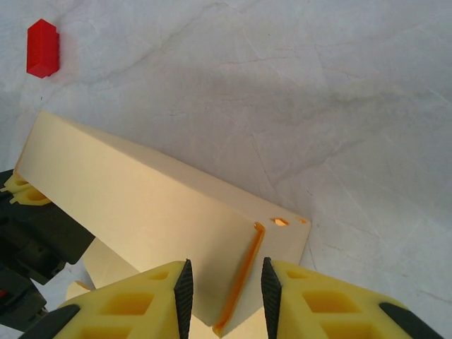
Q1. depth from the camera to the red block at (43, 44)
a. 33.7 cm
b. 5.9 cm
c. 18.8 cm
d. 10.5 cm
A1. a

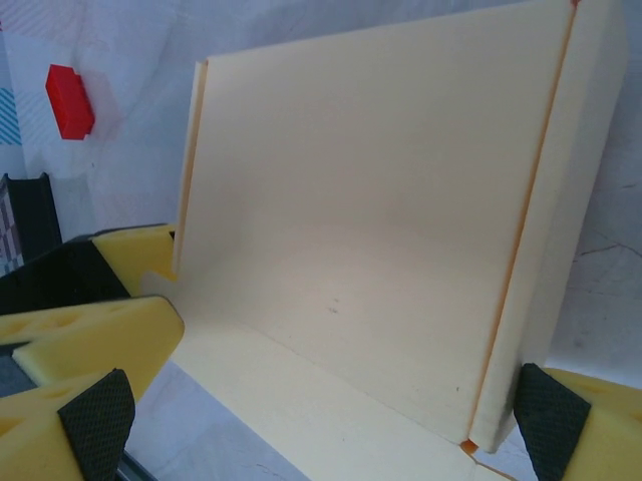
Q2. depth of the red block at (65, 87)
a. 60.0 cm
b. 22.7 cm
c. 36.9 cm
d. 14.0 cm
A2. c

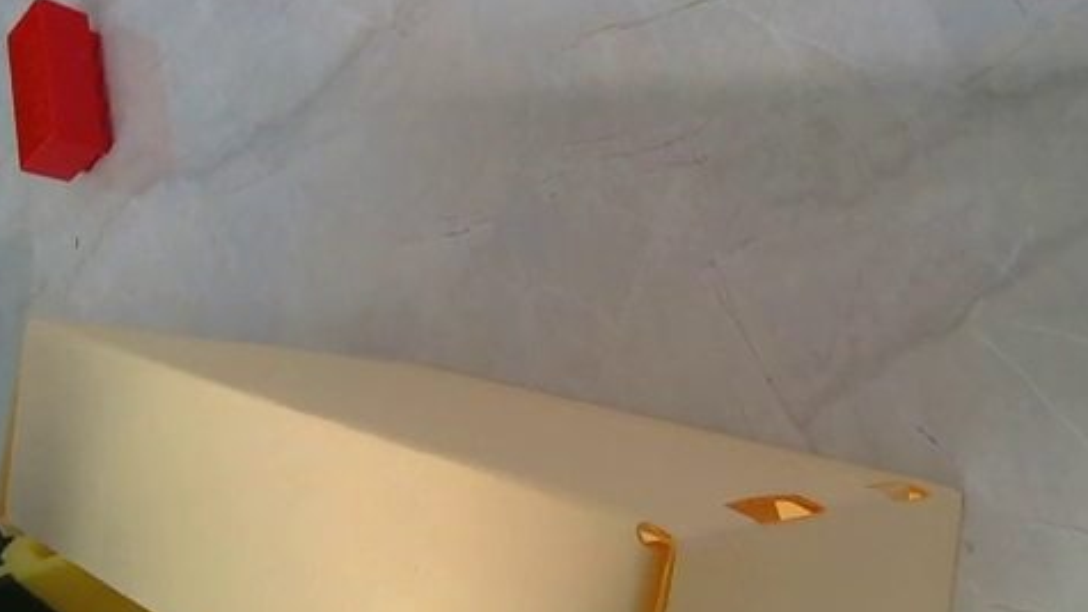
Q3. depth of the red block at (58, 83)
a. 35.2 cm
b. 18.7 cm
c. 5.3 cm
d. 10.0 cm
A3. a

